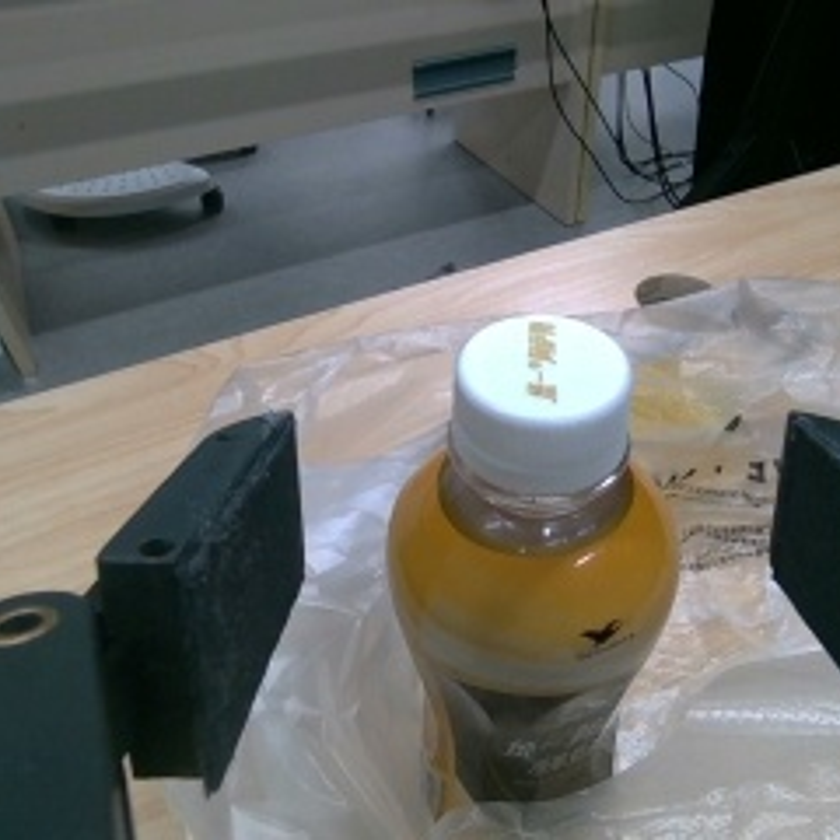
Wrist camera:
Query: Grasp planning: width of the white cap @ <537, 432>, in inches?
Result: 1.1 inches.
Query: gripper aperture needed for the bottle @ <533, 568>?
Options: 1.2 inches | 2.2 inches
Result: 2.2 inches
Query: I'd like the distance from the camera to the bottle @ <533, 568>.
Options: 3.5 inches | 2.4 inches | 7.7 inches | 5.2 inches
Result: 5.2 inches
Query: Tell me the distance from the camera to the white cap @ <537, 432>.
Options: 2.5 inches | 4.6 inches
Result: 4.6 inches
